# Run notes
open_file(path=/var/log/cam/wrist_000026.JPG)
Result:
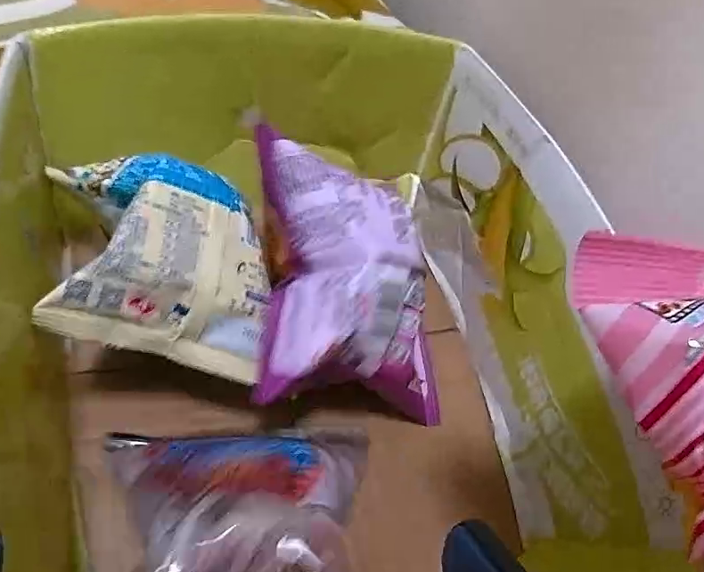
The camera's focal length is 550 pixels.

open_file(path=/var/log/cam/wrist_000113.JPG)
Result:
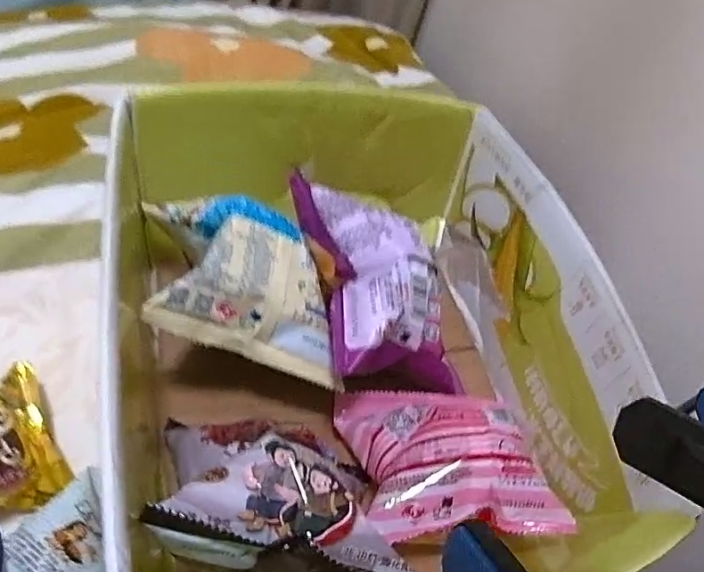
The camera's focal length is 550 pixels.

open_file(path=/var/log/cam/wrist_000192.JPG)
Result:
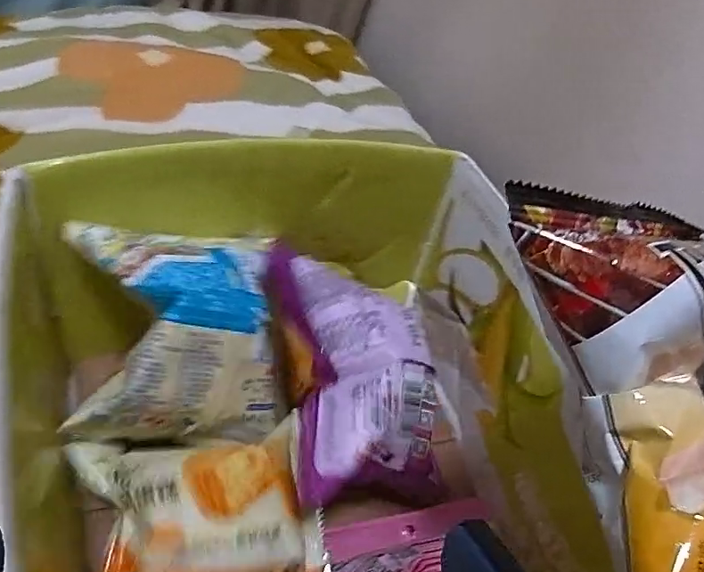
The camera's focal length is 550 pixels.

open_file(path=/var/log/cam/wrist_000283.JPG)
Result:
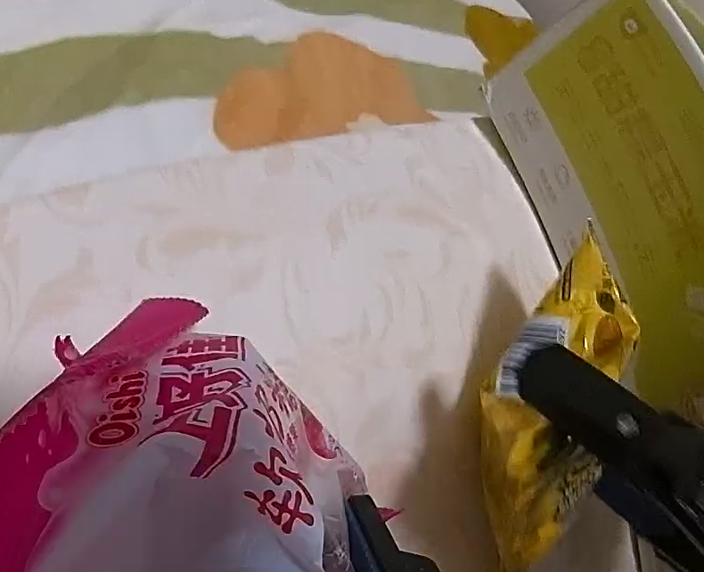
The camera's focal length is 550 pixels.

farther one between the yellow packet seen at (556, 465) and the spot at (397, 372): spot at (397, 372)
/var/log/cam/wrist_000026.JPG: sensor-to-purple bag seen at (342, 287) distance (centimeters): 22
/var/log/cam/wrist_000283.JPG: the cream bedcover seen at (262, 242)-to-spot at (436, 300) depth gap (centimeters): 3
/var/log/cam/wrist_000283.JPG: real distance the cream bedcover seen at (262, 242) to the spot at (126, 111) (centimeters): 27
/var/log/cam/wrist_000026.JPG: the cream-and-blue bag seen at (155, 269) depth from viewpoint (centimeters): 21
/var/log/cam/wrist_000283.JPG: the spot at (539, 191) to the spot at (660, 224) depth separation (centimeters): 6
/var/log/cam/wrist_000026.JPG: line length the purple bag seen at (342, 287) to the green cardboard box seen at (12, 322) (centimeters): 13
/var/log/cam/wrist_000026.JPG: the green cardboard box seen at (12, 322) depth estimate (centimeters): 17
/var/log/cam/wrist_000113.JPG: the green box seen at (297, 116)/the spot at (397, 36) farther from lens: spot at (397, 36)
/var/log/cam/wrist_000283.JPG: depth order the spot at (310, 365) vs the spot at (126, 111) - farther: spot at (126, 111)
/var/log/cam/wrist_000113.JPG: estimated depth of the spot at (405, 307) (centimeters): 30
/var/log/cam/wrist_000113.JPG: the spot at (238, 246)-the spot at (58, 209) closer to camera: spot at (238, 246)
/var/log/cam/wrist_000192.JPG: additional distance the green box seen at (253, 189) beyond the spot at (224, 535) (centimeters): 8
